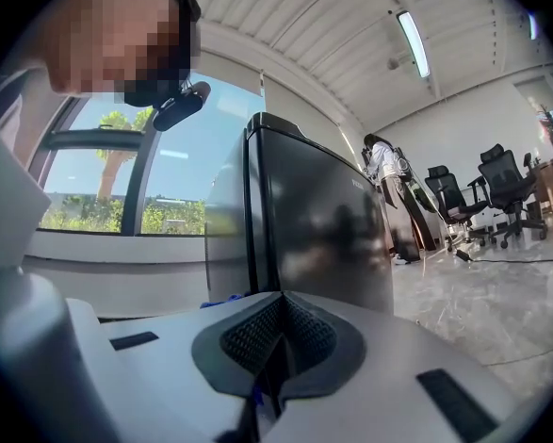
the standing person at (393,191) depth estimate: 127 centimetres.
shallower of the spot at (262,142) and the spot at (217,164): The spot at (262,142).
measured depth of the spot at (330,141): 199 centimetres.
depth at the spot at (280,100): 149 centimetres.
